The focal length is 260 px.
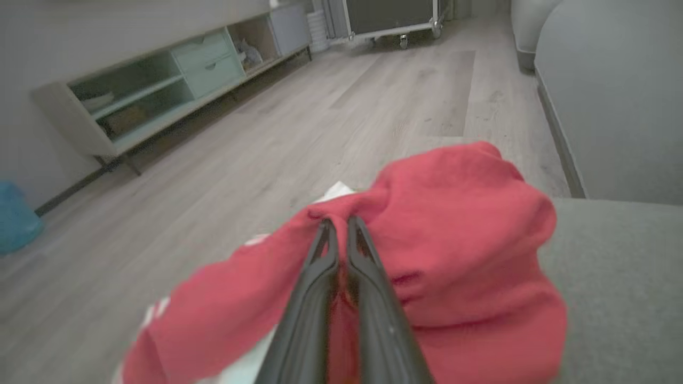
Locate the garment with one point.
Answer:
(459, 234)

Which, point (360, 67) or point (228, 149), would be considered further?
point (360, 67)

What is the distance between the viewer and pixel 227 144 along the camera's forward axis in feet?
4.612

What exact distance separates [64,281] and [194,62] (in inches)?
50.62

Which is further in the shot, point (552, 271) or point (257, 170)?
point (257, 170)

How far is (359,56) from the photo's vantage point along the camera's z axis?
2252 millimetres

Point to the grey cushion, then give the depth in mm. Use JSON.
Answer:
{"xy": [619, 288], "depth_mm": 138}

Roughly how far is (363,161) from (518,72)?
40.81 inches

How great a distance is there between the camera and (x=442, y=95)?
1.298 m

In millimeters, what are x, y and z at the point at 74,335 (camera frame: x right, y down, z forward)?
(-715, 354, 657)

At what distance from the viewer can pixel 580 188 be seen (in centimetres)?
51.2

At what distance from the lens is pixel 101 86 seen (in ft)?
4.508

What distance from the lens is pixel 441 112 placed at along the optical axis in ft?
3.809

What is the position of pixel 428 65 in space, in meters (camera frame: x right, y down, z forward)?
(0.569, -0.902, 1.682)

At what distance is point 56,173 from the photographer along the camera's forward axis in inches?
50.23

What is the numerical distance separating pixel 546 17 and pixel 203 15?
6.951ft

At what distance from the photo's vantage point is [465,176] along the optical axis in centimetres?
13.4

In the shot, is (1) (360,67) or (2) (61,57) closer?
(2) (61,57)

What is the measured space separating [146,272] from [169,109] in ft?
3.896

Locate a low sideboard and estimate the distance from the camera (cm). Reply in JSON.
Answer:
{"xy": [159, 85], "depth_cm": 139.4}
